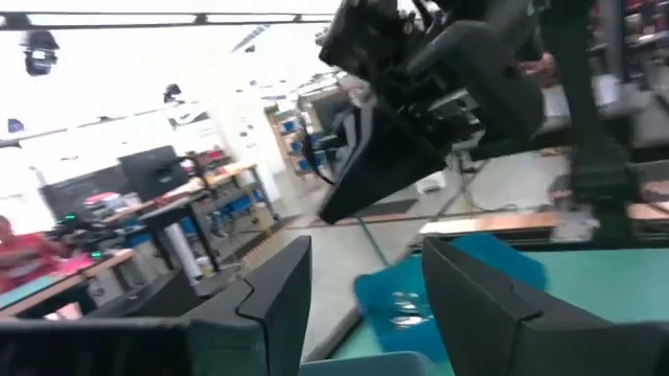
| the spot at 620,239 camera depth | 1.7 feet |
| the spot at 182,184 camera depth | 11.0 feet |
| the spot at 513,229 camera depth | 2.3 feet |
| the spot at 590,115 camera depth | 1.6 feet |
